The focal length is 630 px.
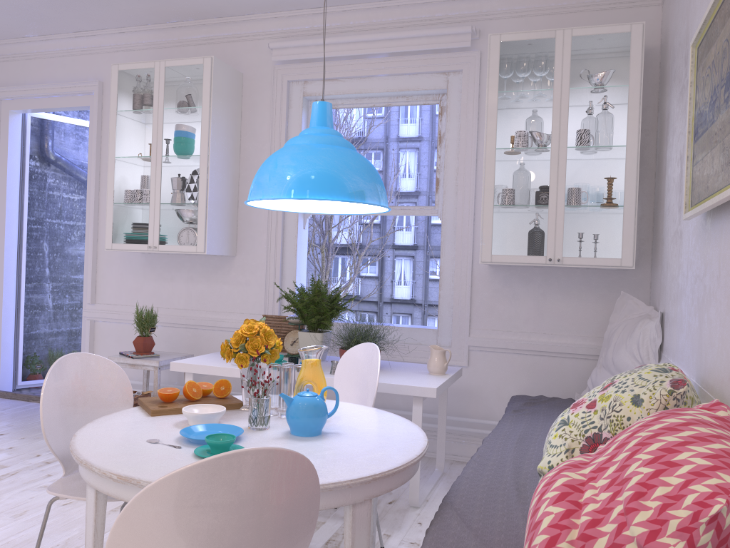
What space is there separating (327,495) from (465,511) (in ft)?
1.52

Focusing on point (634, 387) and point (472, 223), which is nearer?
point (634, 387)

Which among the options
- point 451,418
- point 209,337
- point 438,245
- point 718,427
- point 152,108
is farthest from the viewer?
point 438,245

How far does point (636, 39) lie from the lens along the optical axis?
3351 millimetres

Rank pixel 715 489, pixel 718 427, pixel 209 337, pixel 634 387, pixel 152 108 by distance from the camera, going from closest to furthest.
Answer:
pixel 715 489, pixel 718 427, pixel 634 387, pixel 152 108, pixel 209 337

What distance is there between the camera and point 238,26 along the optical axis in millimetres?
4528

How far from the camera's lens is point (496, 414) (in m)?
3.96

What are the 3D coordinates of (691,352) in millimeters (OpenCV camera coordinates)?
(1211, 289, 2342)

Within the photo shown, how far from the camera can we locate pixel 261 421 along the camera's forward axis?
2.10m

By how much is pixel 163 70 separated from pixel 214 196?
0.93 meters

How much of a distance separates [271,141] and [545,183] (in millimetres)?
1958

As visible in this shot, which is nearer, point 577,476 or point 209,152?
point 577,476

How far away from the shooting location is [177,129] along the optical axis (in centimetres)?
425

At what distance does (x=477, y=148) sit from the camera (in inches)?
158

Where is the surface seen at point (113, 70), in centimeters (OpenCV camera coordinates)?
(-175, -142, 441)

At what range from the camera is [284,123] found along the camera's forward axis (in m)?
4.44

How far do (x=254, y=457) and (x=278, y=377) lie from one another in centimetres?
95

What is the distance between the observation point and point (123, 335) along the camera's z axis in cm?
486

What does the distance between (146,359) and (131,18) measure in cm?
248

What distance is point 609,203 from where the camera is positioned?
3391 millimetres

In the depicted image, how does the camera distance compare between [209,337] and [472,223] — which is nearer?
[472,223]

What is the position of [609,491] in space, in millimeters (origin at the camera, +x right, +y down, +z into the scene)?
(506, 450, 1306)

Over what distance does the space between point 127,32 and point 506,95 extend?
2.99 metres
